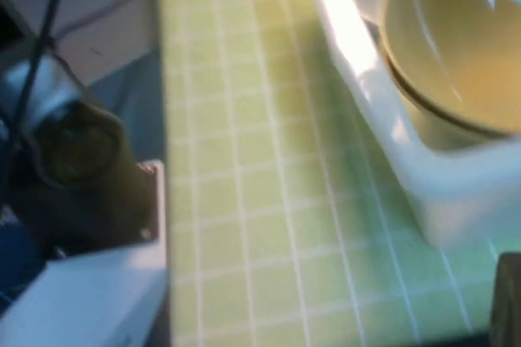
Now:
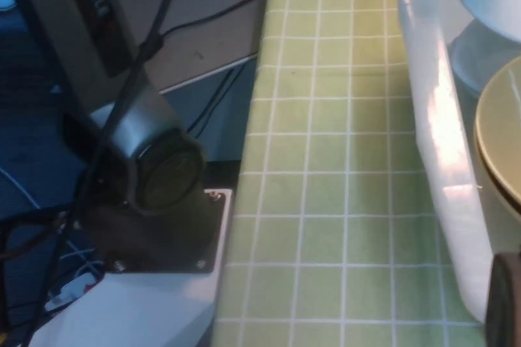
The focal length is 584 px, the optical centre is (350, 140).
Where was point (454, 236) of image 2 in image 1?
[383, 134]
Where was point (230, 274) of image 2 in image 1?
[175, 238]
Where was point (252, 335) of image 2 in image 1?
[209, 287]
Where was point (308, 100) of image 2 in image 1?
[221, 64]
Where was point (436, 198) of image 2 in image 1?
[361, 107]
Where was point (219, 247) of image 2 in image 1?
[159, 216]
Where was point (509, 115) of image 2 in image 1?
[412, 36]
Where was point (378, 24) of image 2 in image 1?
out of view
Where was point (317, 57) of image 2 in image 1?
[220, 25]
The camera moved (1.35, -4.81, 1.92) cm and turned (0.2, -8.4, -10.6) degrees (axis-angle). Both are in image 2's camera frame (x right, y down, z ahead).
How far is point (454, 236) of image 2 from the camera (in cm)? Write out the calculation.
Same point in image 1: (383, 134)
Lens distortion: small
Corrected for the turn = (383, 134) rotated by (-0.2, 8.4, 10.6) degrees = (470, 150)
Parallax in y = 150 - 236 = -86 px
Pixels from centre = 150 - 140 = 10 px
Depth = (focal length * move down - pixels from centre * move ahead) / parallax = (584 * (-4.81) - 10 * 1.92) / (-86) = (-2809.04 - 19.2) / (-86) = -2828.24 / (-86) = 32.9 cm
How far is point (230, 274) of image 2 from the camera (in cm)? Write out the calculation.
Same point in image 1: (175, 238)
Lens distortion: small
Corrected for the turn = (175, 238) rotated by (-0.2, 8.4, 10.6) degrees = (250, 212)
Parallax in y = 212 - 274 = -62 px
Pixels from centre = 212 - 140 = 72 px
Depth = (focal length * move down - pixels from centre * move ahead) / parallax = (584 * (-4.81) - 72 * 1.92) / (-62) = (-2809.04 - 138.24) / (-62) = -2947.28 / (-62) = 47.5 cm
